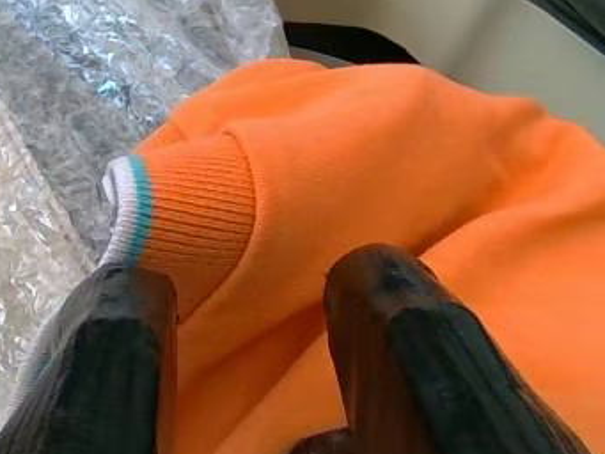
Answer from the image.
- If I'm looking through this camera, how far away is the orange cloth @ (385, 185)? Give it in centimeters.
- Estimated at 12 cm.
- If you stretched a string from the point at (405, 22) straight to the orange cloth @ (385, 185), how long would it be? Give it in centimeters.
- Somewhere around 39 cm.
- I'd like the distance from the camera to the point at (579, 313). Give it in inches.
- Roughly 5 in from the viewpoint.
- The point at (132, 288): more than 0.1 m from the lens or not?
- no
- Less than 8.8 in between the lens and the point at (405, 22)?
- no
